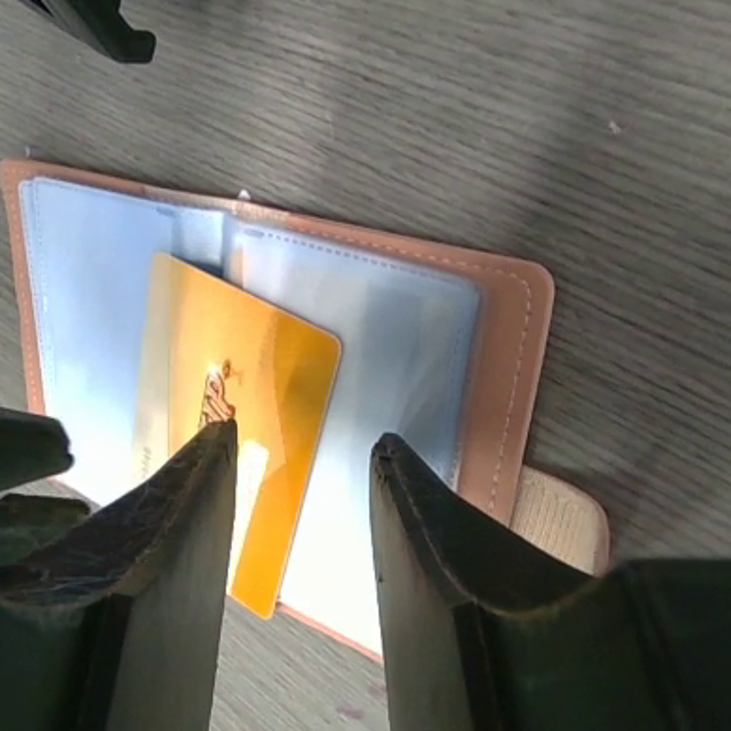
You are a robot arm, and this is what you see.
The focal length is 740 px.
> Checking alignment with the wallet at pixel (438, 324): does the arm go left or right? Format: JSON
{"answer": "right"}
> What is the forward (approach-axis) distance from the jaw tips to the wallet at pixel (438, 324)? Use millimeters. Format: JSON
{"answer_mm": 16}
> In 3D, how far are the fingertips from the gold card? Use millimeters. Format: JSON
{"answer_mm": 34}
